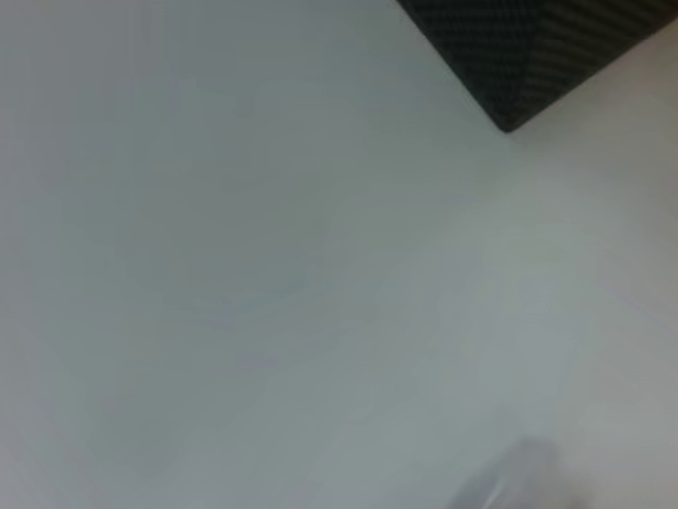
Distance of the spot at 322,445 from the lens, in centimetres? 21.2
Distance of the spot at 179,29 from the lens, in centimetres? 23.3
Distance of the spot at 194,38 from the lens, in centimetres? 23.2
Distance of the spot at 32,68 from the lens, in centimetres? 23.2
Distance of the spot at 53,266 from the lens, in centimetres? 22.2
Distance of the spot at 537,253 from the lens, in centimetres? 21.8
